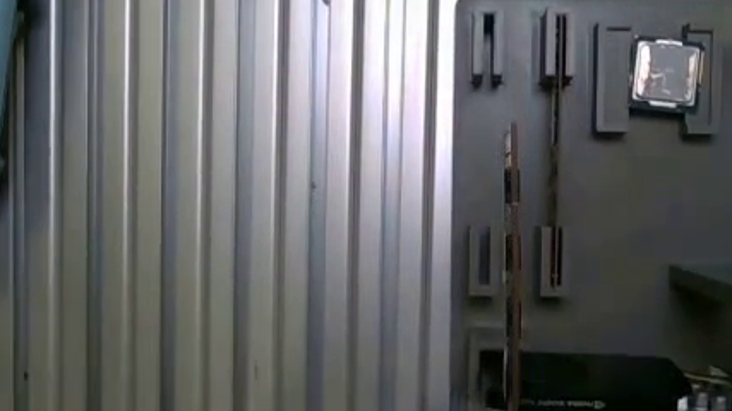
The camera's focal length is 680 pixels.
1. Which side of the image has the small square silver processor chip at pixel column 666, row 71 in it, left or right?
Right
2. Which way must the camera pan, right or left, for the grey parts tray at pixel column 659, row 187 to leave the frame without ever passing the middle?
Left
